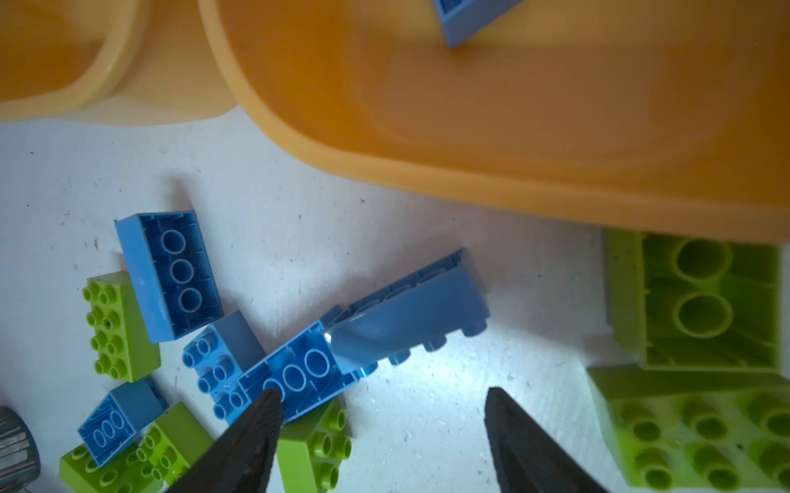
(1) Should a planner that only sees the right half of the picture be able to grasp the orange-yellow tub seen at <111, 62>?
[1] yes [2] no
Solution: 2
(2) To find the orange-yellow tub seen at <111, 62> in a copy of this photo rotated 180 degrees, should you look on the right or left?
[1] right [2] left
Solution: 1
(3) If this photo were printed on thin paper, held up to a light and viewed from the back, on which side would the orange tub seen at <607, 111> be: right or left?
[1] right [2] left
Solution: 2
